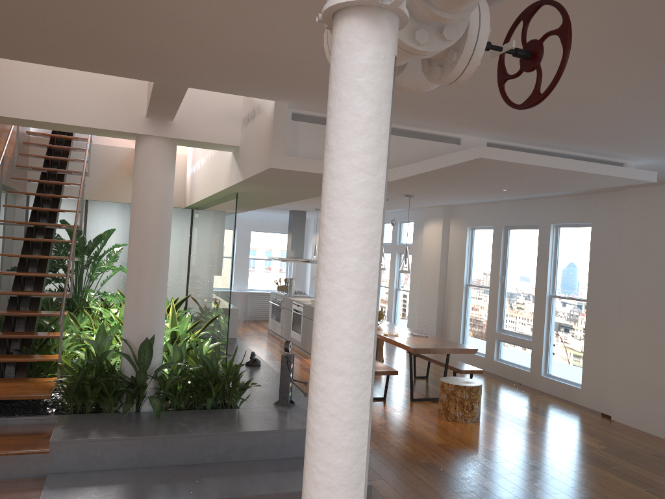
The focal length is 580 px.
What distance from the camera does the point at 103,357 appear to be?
469cm

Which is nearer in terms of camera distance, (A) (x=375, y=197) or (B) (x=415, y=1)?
(A) (x=375, y=197)

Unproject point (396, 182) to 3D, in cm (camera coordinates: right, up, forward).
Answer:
(68, 71, 611)

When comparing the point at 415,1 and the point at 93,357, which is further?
the point at 93,357

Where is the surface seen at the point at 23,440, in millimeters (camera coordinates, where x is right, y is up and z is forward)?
(-2117, -1311, 3948)

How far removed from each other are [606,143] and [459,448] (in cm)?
296

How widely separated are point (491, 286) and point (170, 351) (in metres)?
5.82

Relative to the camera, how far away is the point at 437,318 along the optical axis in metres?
10.5

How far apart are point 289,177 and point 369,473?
2.42m

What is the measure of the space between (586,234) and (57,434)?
6.54 m

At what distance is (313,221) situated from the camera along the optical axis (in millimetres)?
13789

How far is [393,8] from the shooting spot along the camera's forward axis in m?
0.87

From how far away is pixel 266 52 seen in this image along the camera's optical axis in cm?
287

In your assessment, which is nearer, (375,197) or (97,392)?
(375,197)

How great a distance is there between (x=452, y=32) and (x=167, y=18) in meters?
1.75

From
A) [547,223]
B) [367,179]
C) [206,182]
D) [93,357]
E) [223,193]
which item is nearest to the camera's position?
[367,179]

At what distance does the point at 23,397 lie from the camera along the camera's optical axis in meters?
4.26

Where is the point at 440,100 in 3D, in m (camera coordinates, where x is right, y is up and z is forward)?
(0.66, 0.91, 3.51)

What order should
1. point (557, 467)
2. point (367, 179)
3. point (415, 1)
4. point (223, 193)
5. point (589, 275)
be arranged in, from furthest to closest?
1. point (589, 275)
2. point (223, 193)
3. point (557, 467)
4. point (415, 1)
5. point (367, 179)

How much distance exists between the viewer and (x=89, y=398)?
4.41 metres

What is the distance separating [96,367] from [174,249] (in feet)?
14.4

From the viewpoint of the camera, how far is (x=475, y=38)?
1.25m

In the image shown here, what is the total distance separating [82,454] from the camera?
153 inches
